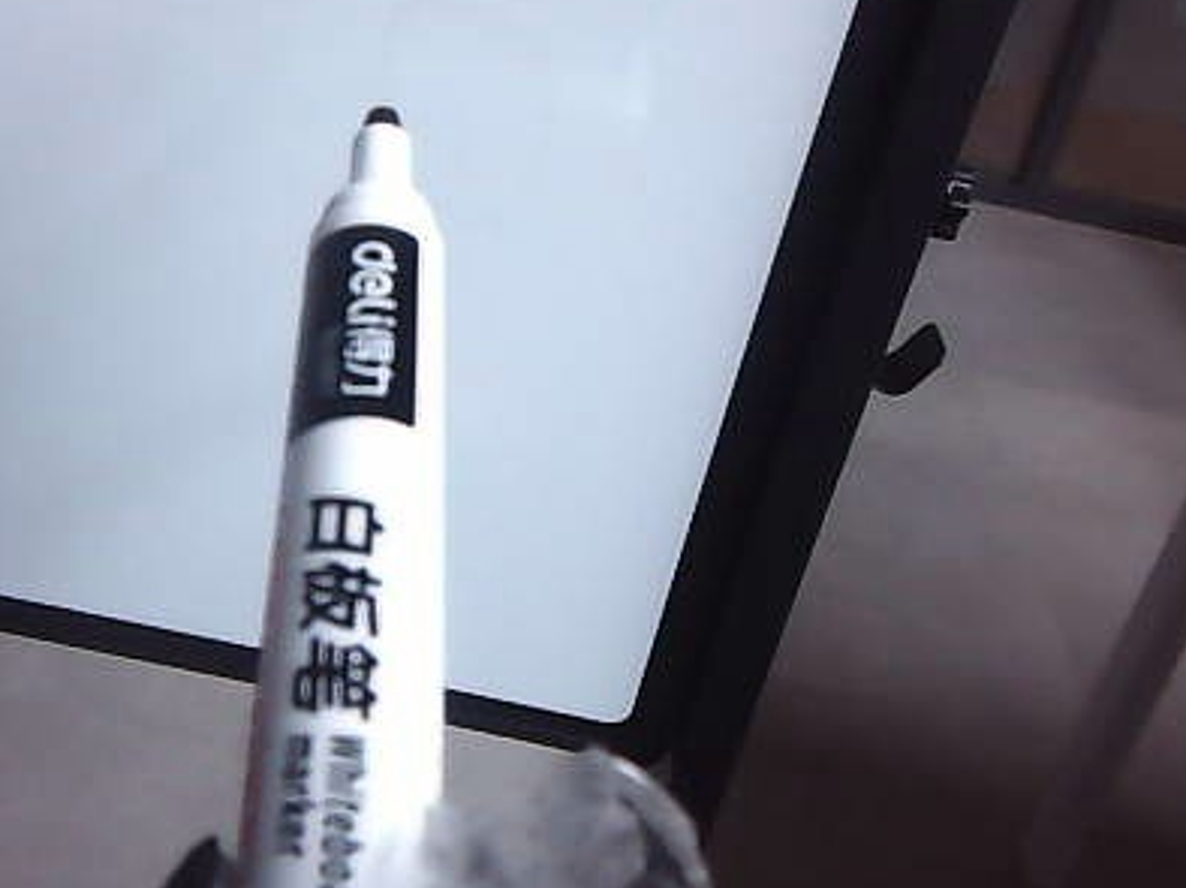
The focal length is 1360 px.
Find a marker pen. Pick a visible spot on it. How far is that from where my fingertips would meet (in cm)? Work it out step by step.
Where the fingertips would meet: at (343, 868), depth ≈ 9.6 cm
Marker pen: at (344, 754), depth ≈ 9.5 cm
Forward = object depth − fingertip depth = 9.5 − 9.6 = -0.1 cm
Right of the fingertips ≈ 0.0 cm
Down from the fingertips ≈ -0.8 cm
Total distance = √(forward² + right² + down²) = √((-0.1)² + 0.0² + (-0.8)²) = 0.8 cm
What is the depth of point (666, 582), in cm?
47.1
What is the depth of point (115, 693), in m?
1.445
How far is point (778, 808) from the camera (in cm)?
141.4
